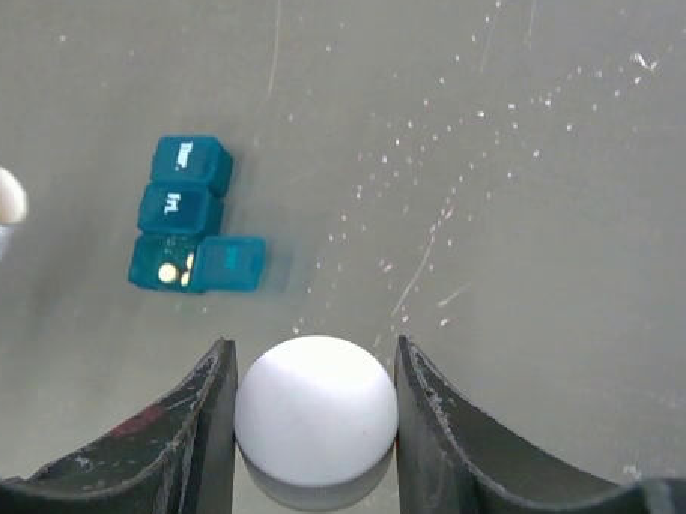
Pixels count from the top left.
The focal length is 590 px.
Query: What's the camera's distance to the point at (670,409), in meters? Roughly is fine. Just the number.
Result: 0.25
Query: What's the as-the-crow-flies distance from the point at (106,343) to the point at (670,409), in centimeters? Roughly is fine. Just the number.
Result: 29
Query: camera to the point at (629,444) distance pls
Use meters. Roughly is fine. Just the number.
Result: 0.25
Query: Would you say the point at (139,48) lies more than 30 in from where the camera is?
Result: No.
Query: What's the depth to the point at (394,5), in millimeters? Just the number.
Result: 349
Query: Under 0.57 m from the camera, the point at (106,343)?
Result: Yes.
